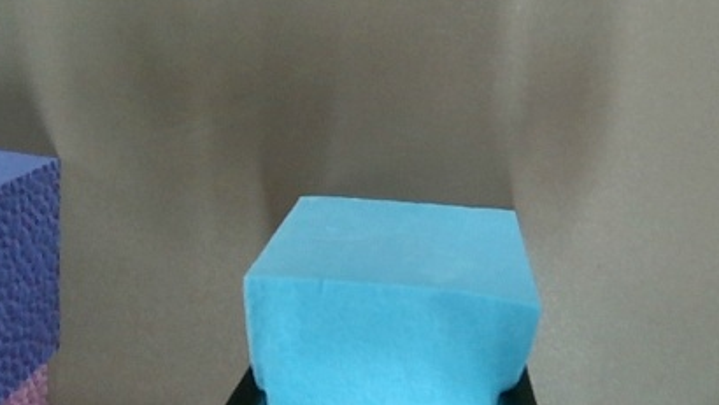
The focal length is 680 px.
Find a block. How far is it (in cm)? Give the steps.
Position in the image: (391, 312)
Edge pixels: (254, 364), (514, 383)
Apparent size = sqrt((514 - 254)^2 + (383 - 364)^2) = 261 px
Real size: about 5.4 cm
Distance = focal length * real size / apparent size = 680 * 5.4 / 261 = 14.1 cm
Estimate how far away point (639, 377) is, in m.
0.20
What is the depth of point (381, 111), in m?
0.18
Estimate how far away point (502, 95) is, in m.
0.18
